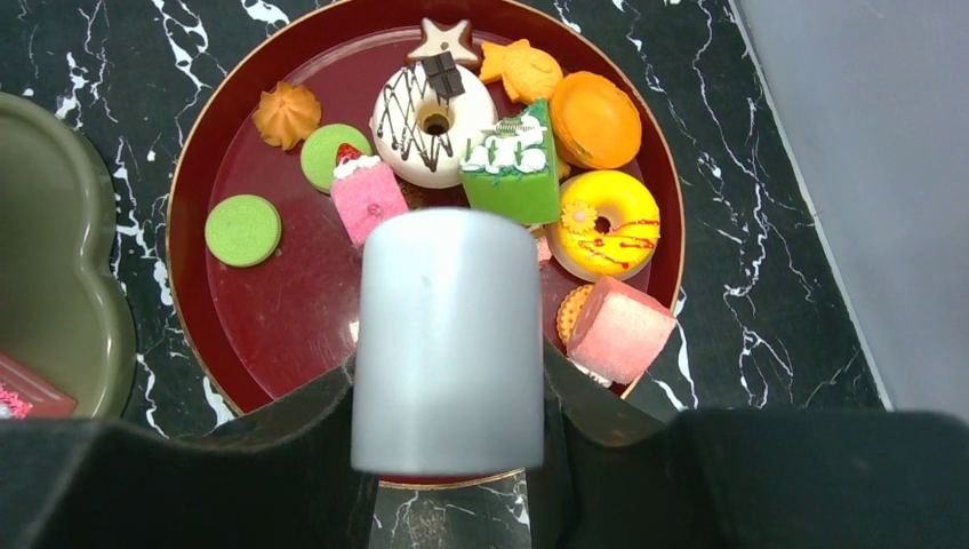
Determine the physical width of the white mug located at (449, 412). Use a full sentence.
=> For the white mug located at (449, 412), the width is 37 mm.
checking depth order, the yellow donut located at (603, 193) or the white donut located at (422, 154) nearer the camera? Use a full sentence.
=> Of the yellow donut located at (603, 193) and the white donut located at (422, 154), nearest the camera position is the white donut.
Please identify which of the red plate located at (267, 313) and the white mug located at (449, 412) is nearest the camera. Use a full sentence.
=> In the depth comparison of the red plate located at (267, 313) and the white mug located at (449, 412), the closer one is the white mug.
